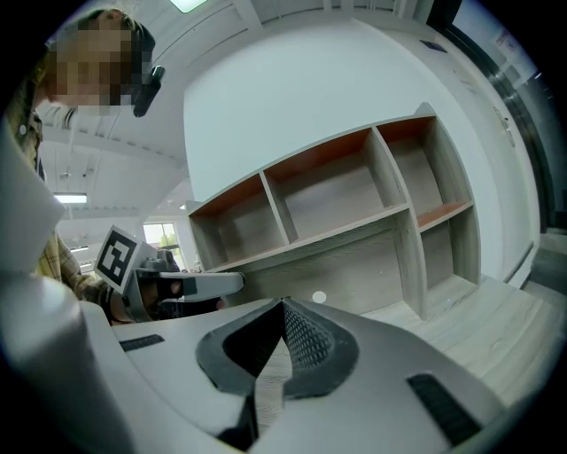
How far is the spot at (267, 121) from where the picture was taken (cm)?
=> Estimated at 44.9 centimetres.
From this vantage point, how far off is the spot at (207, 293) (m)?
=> Close to 0.141 metres.
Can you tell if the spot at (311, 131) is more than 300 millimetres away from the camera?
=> yes
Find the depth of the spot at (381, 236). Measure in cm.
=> 37.8 centimetres, roughly.
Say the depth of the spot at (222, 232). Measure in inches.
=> The spot at (222, 232) sits about 20.9 inches away.
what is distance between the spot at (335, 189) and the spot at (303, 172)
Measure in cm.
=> Estimated: 12.0 centimetres.
